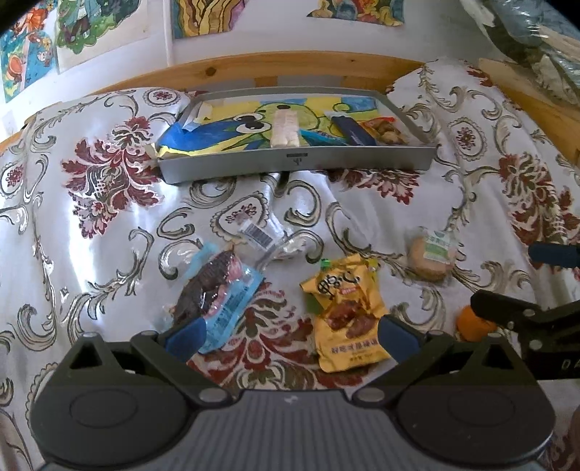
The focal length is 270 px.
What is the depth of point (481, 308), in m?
0.137
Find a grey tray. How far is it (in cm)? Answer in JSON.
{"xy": [180, 169], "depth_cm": 29.2}
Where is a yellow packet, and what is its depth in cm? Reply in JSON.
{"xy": [345, 288], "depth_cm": 21.7}
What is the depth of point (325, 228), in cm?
26.4
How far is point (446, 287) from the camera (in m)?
0.232
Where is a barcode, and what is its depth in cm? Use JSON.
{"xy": [252, 231], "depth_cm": 24.5}
